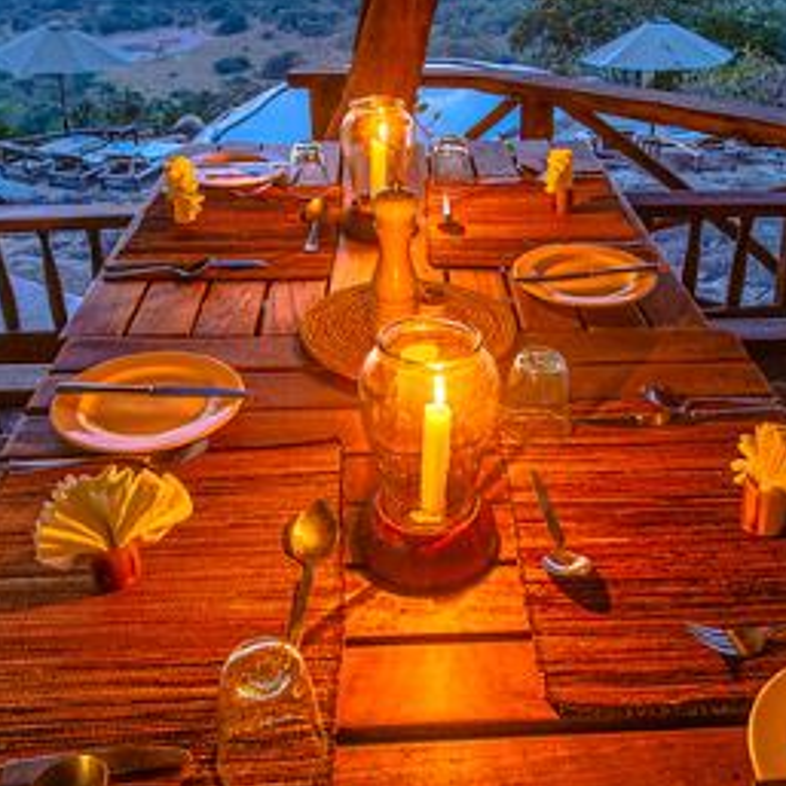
> What's the range from the camera to the candle holder seen at (429, 454)?
A. 0.708 m B. 0.352 m
A
> How far into the scene is the point at (108, 714), counting from the camera?
A. 0.610 m B. 1.299 m C. 0.134 m D. 0.286 m
A
> What's the depth of the point at (558, 677) in this frame?
A. 1.133 m B. 0.632 m
B
> Camera-to-point at (362, 659) range?
A. 0.650 m B. 0.296 m C. 1.426 m D. 0.135 m
A
> Say the depth of the point at (380, 640).
A. 0.185 m B. 0.351 m C. 0.098 m D. 0.664 m
D
